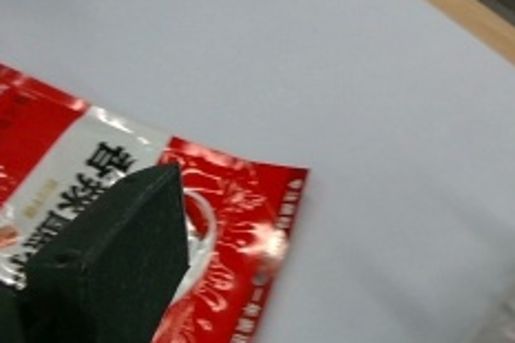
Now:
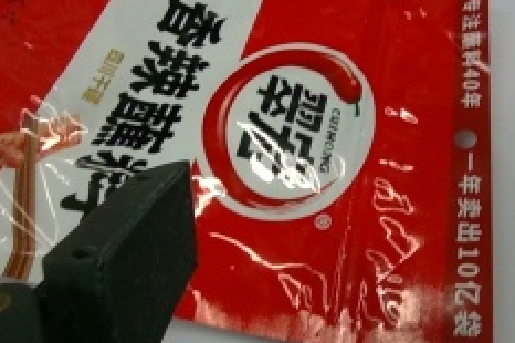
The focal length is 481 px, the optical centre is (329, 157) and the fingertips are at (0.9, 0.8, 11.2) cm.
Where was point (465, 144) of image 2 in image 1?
[258, 282]
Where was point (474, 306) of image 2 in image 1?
out of view
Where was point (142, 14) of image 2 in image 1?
[78, 152]
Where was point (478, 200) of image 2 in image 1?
[253, 321]
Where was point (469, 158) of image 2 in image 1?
[257, 292]
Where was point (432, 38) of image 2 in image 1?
[265, 200]
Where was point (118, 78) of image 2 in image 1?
[50, 200]
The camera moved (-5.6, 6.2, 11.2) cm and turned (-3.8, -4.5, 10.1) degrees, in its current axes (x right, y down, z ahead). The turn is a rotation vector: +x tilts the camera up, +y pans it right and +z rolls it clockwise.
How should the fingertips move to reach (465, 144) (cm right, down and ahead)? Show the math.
Match in image 1: (258, 282)
Lens distortion: small
With the camera's turn undone = (258, 282) rotated by (3.8, 4.5, -10.1) degrees = (317, 255)
Disparity in x = 317 - 465 = -148 px
Pixels from centre = 317 - 329 = -12 px
Depth = (focal length × move right - pixels from centre × move ahead) / disparity = (481 × (-5.6) - (-12) × 11.2) / (-148) = (-2693.6 - (-134.4)) / (-148) = -2559.2 / (-148) = 17.3 cm
Right of the camera = (x - centre x) × depth / focal length = (465 - 329) × 17.3 / 481 = 4.9 cm
Down from the camera = (y - centre y) × depth / focal length = (144 - 157) × 17.3 / 481 = -0.5 cm
Offset = (right, down, depth) - fingertips = (4.9, -0.5, 17.3) - (0.9, 0.8, 11.2) = (4.0, -1.3, 6.1) cm
Is that point where the fingertips would close? no
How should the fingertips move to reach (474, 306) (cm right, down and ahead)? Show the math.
Match in image 1: out of view, so can't triangulate
Estimated depth ≈ 13.6 cm
Right of the camera = (x - centre x) × depth / focal length = (474 - 329) × 13.6 / 481 = 4.1 cm
Down from the camera = (y - centre y) × depth / focal length = (306 - 157) × 13.6 / 481 = 4.2 cm
Offset = (right, down, depth) - fingertips = (4.1, 4.2, 13.6) - (0.9, 0.8, 11.2) = (3.2, 3.4, 2.4) cm
Is that point where the fingertips would close? no
